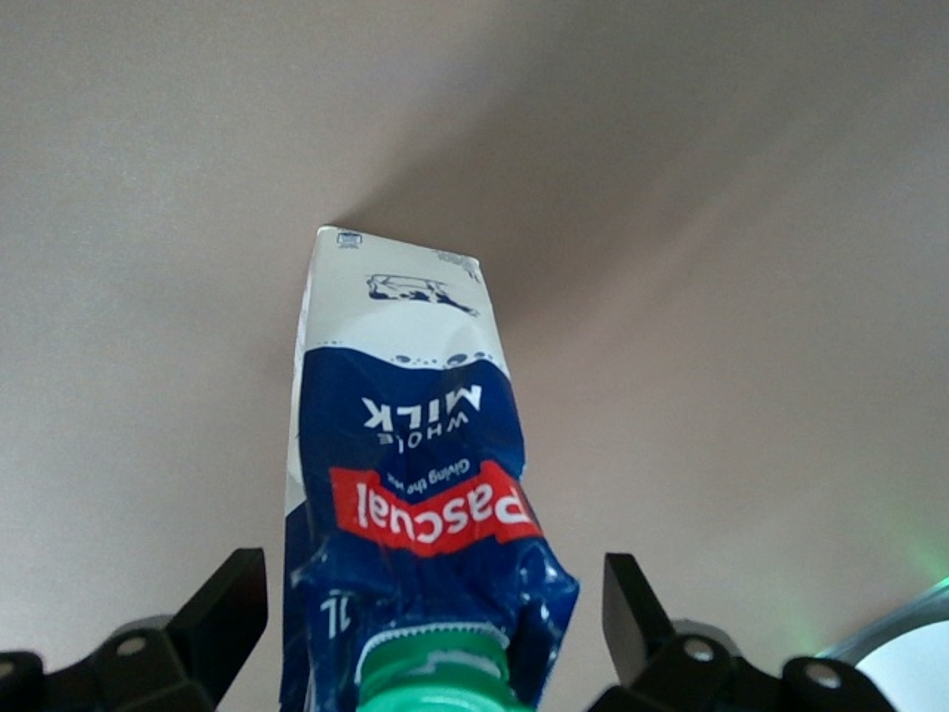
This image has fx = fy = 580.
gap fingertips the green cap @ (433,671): 6 centimeters
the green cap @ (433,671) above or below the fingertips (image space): below
